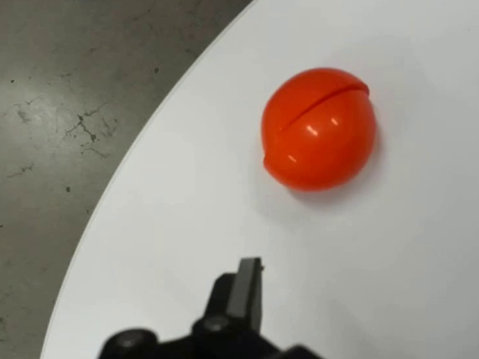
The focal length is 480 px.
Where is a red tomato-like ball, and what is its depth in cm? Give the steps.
Pixel: (318, 118)
Edge pixels: (315, 68), (322, 189)
Apparent size = √((322 - 315)² + (189 - 68)²) = 121 px
True size ≈ 5.7 cm
Distance from the camera = focal length · true size / apparent size = 480 · 5.7 / 121 = 22.6 cm
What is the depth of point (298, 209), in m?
0.270
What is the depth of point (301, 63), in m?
0.258
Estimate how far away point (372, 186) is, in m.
0.258
